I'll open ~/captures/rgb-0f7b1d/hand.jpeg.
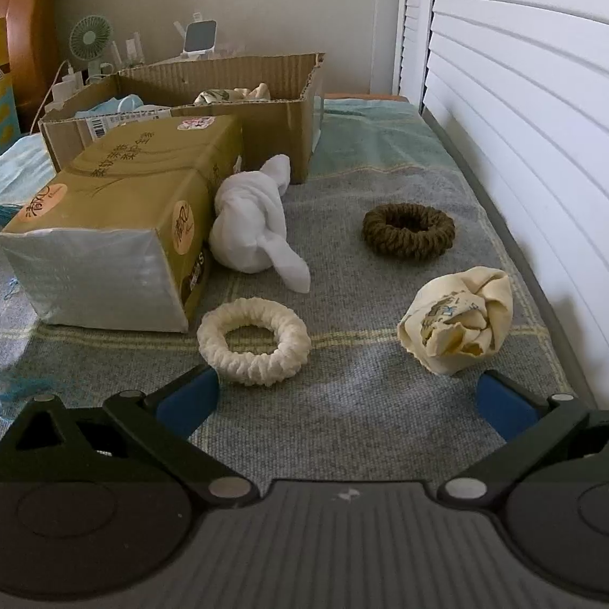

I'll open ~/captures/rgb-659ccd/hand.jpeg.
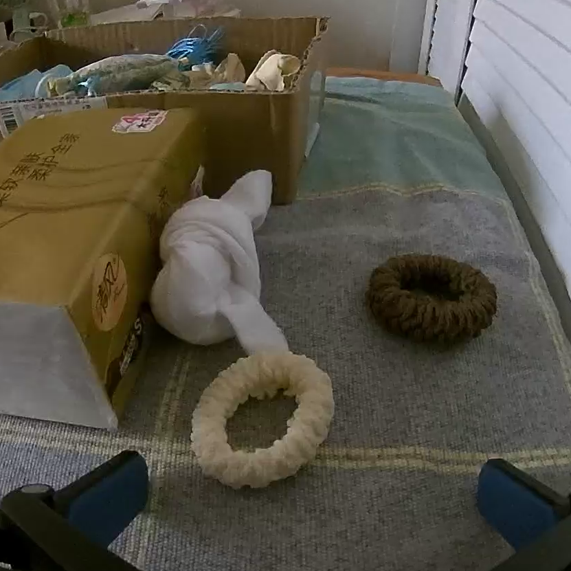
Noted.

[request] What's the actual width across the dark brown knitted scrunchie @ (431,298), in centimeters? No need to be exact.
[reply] 5 cm
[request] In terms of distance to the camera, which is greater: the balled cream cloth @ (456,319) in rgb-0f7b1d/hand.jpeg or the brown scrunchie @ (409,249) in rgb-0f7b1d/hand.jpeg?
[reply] The brown scrunchie
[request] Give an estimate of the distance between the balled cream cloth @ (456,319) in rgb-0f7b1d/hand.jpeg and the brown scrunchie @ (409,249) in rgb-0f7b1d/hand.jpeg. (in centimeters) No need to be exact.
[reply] 6 cm
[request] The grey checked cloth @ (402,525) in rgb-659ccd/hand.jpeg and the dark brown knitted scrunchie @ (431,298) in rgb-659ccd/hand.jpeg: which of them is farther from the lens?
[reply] The dark brown knitted scrunchie
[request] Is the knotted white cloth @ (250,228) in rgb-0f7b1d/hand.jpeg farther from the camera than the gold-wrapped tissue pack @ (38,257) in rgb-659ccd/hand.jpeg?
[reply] Yep
